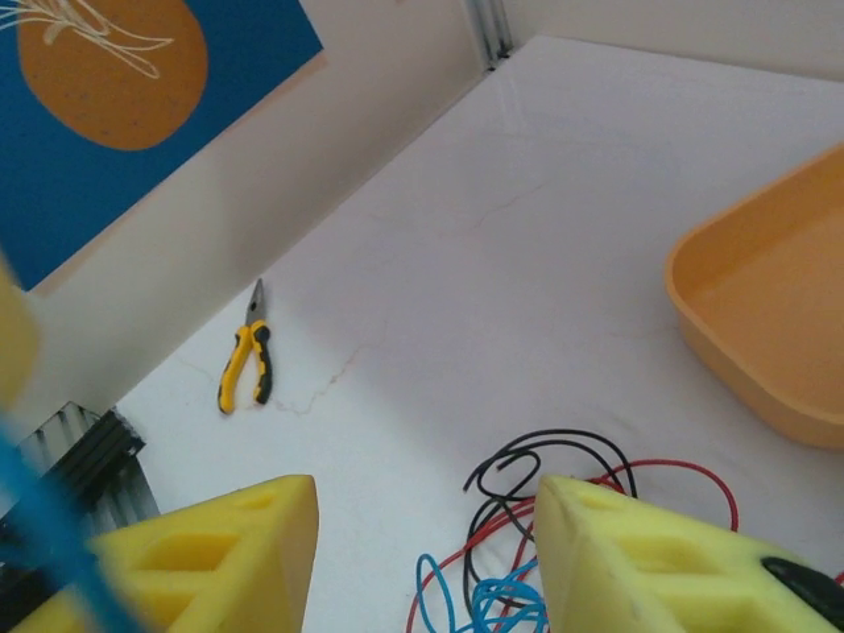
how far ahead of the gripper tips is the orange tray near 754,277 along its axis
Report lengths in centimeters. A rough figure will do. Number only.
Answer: 29
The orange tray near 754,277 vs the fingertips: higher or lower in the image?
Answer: higher
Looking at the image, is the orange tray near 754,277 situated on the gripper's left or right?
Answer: right
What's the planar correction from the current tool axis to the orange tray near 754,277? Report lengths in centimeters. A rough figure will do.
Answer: right 25, down 7
